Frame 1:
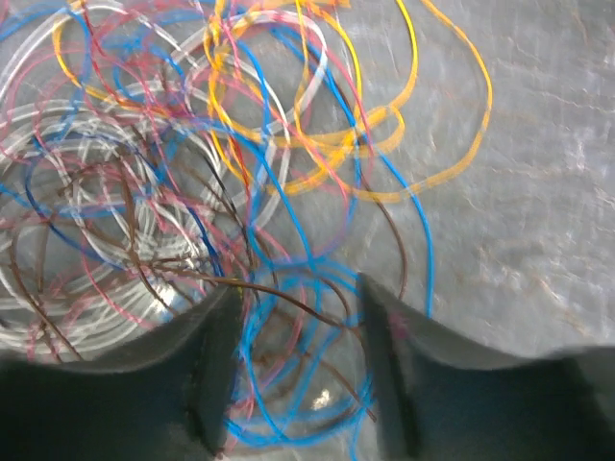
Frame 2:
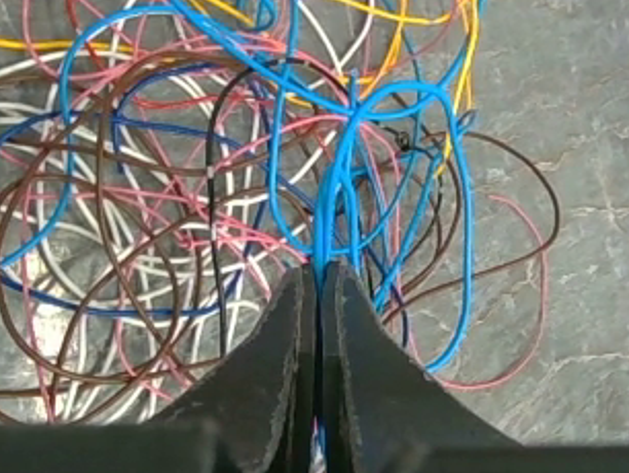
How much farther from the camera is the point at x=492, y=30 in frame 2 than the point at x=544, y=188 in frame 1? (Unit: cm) 14.1cm
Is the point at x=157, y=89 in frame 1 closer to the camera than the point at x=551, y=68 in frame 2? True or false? true
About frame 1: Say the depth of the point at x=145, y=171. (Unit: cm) 19.5cm
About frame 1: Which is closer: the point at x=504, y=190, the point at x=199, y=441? the point at x=199, y=441
